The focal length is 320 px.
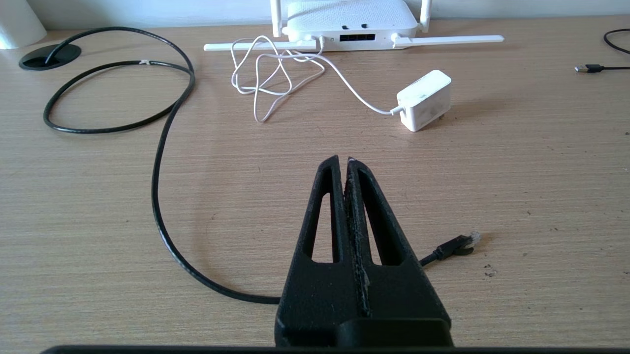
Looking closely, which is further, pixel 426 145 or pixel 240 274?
pixel 426 145

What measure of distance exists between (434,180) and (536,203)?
0.10 metres

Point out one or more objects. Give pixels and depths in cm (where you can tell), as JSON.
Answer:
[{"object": "adapter", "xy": [424, 100], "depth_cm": 37.9}, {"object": "counter", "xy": [542, 187], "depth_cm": 33.7}, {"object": "ethernet cable", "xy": [157, 166]}, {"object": "router", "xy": [350, 22], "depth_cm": 52.4}]

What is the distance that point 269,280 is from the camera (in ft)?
0.91

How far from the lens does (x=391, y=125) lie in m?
0.41

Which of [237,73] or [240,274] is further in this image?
[237,73]

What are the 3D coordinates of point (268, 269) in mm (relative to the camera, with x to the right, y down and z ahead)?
(-41, 77, 282)

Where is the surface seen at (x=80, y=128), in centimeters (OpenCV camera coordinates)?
(-30.7, -7.1, 41.8)

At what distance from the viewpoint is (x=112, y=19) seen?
0.59m

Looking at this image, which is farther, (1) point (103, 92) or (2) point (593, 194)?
(1) point (103, 92)

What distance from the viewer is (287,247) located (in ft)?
0.96

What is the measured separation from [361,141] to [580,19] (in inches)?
21.95

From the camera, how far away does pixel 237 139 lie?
15.40 inches

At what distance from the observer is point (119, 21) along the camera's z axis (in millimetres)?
595

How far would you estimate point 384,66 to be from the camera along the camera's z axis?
50.1 centimetres

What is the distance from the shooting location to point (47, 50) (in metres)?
0.55

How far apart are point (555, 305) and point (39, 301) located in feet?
1.40

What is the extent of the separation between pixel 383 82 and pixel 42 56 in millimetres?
562
